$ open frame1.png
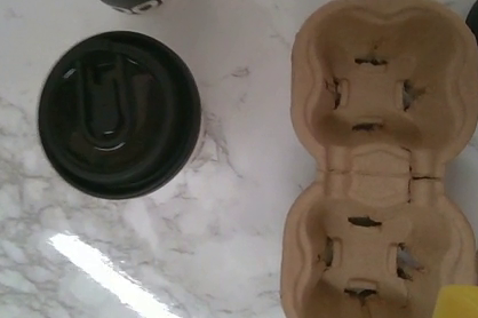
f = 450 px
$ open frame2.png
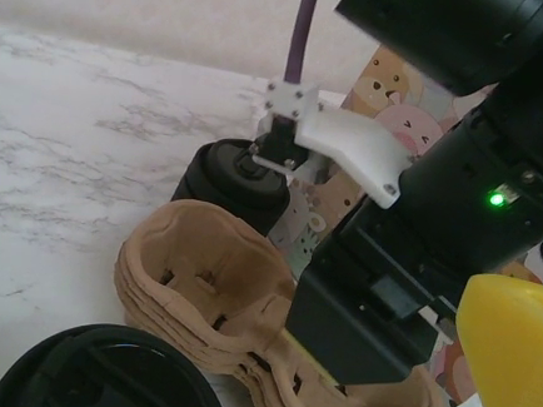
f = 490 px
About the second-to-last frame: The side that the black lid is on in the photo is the left.
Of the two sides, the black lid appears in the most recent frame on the left.
